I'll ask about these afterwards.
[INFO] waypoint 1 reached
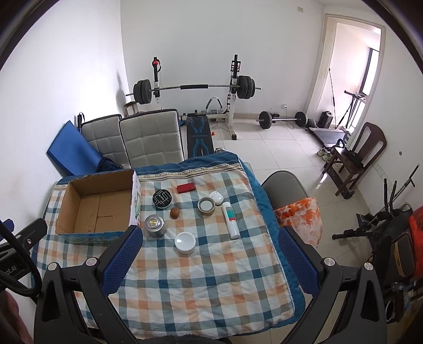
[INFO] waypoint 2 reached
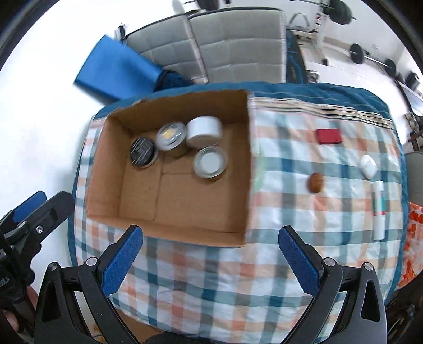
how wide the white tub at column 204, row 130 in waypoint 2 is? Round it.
Close to 7 cm.

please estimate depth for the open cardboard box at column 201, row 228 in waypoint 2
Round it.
33 cm.

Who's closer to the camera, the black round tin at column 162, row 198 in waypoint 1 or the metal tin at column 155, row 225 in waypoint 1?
The metal tin, I think.

